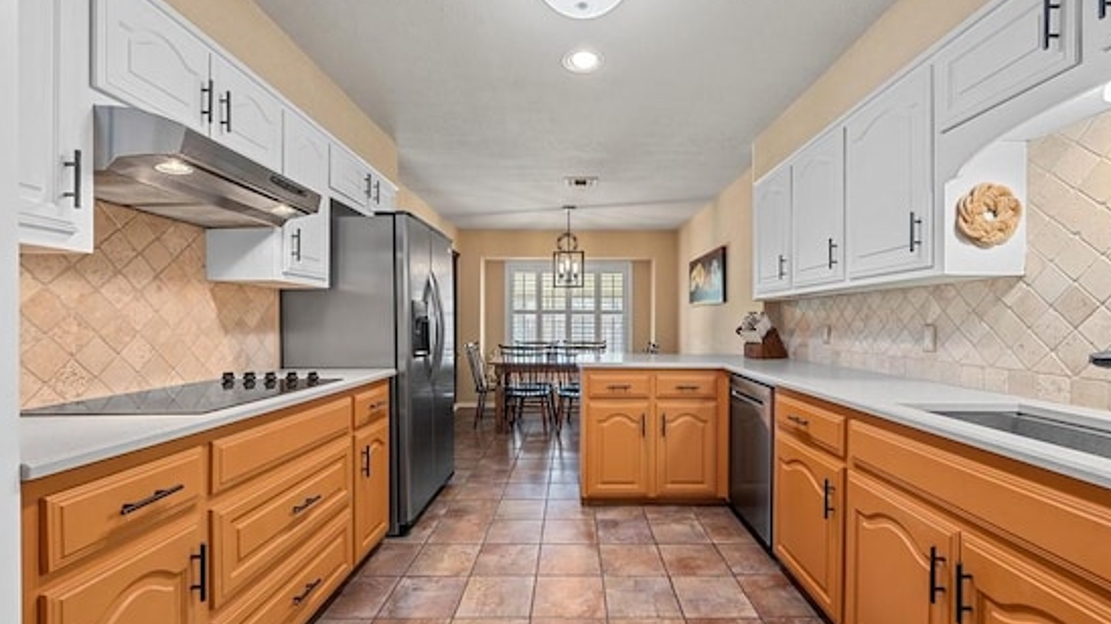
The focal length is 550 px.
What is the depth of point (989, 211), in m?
1.751
